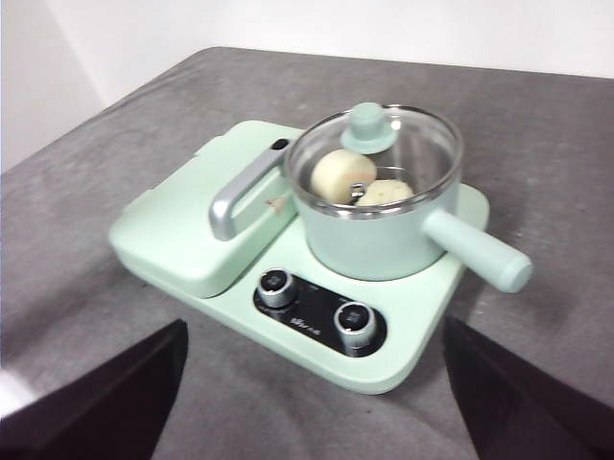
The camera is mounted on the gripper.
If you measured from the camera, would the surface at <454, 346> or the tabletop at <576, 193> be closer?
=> The surface at <454, 346>
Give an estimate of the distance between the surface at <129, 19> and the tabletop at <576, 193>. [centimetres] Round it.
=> 119 cm
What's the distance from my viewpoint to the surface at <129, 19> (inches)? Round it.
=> 47 in
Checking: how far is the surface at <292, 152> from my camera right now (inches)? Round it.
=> 16 in
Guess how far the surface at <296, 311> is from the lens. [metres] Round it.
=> 0.39 m
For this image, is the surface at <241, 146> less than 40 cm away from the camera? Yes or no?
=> No
